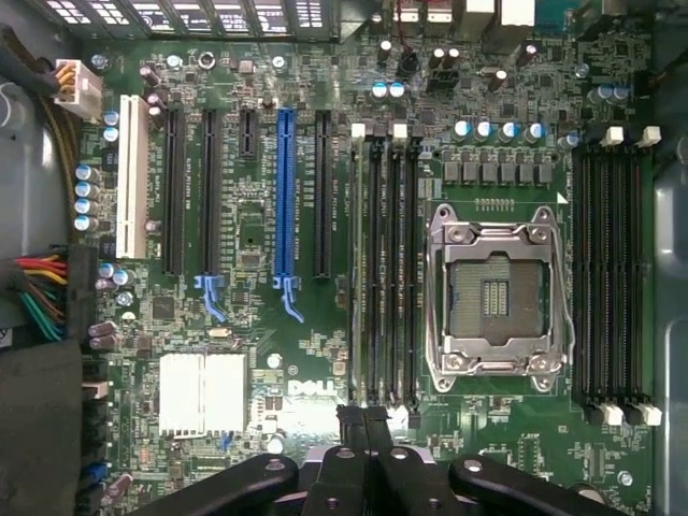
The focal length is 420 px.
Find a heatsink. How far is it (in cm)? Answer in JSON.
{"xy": [201, 386], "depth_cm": 22.3}
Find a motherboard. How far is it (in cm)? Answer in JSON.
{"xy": [342, 230], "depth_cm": 23.5}
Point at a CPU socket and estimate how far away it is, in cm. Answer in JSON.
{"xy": [498, 317], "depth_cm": 23.2}
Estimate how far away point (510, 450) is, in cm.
23.3
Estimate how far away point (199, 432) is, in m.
0.224
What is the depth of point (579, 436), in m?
0.234
